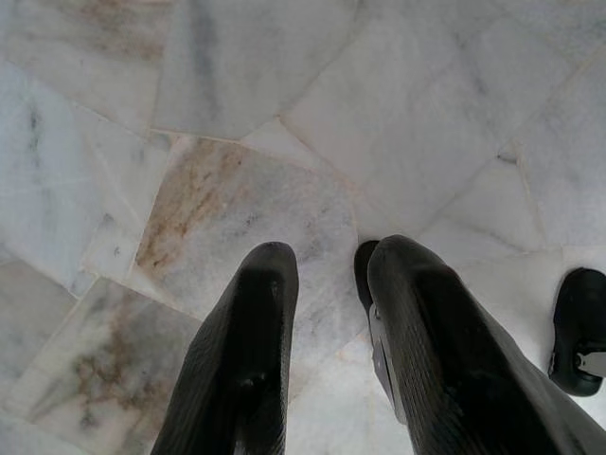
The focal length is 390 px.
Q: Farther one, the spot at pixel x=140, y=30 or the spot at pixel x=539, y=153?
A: The spot at pixel x=140, y=30.
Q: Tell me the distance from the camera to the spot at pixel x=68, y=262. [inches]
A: 29.9 in.
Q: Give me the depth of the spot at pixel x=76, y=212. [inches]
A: 29.8 in.
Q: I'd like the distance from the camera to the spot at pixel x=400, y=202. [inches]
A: 26.4 in.
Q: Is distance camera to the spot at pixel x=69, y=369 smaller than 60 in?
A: Yes.
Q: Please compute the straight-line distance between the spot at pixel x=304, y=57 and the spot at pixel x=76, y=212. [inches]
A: 20.9 in.
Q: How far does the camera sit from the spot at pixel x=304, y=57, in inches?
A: 27.5 in.
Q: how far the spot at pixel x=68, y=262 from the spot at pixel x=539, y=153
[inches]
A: 34.8 in.
